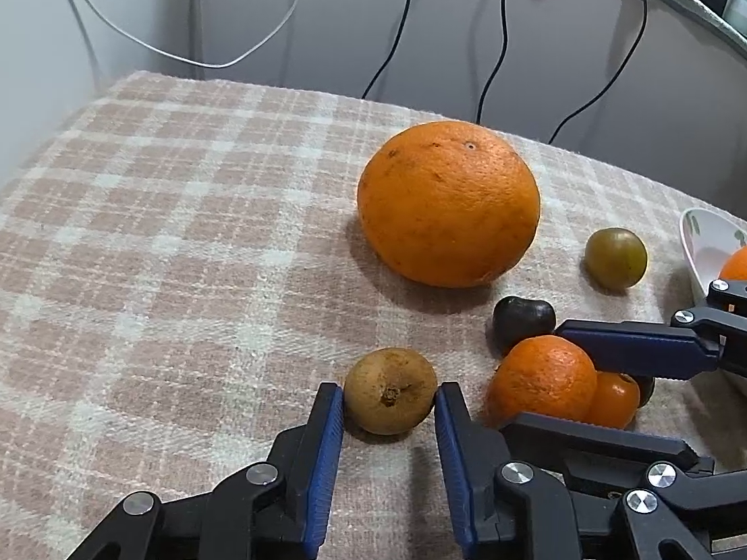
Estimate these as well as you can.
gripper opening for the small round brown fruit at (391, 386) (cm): 2.6
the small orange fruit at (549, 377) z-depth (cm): 11.4
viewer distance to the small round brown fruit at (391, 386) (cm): 11.3
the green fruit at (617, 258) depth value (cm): 18.1
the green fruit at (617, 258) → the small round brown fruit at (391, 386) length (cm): 13.6
